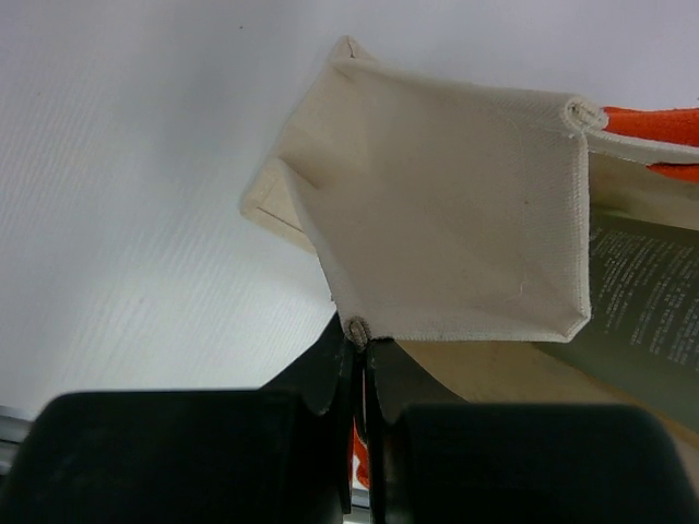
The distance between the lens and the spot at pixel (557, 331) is 12.6 cm.
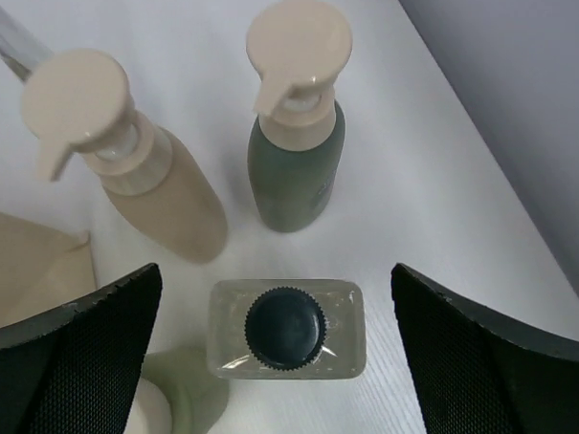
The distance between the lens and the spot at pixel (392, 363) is 32.2 cm.
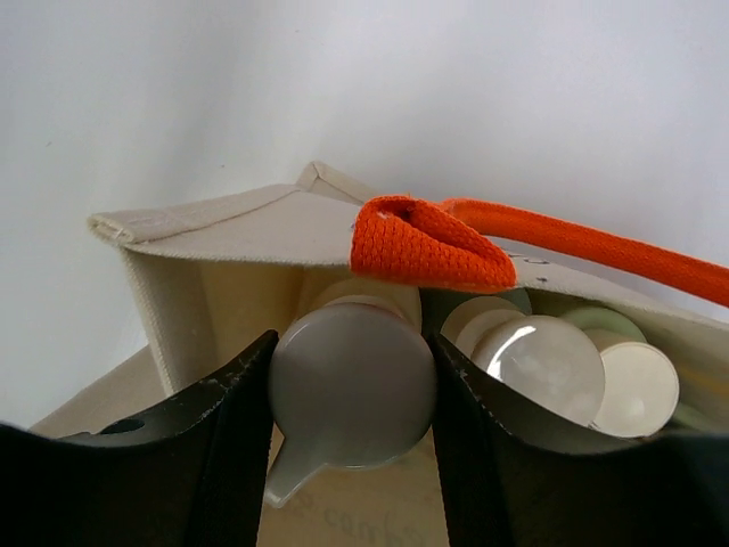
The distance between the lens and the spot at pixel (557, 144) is 35.2 cm.
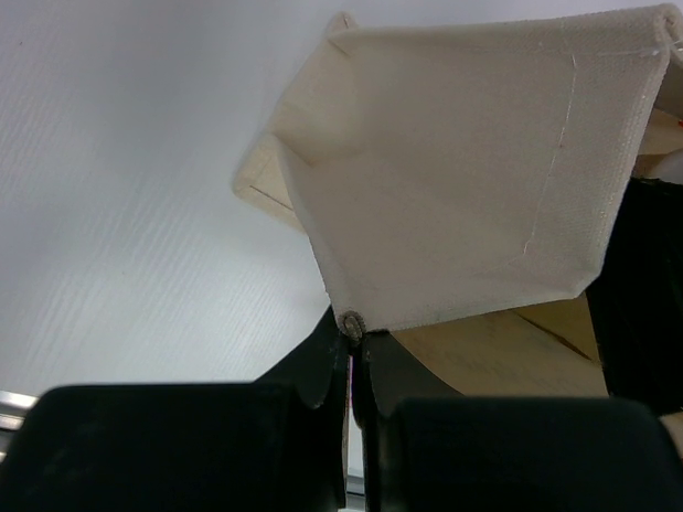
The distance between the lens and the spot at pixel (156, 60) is 26.8 cm.
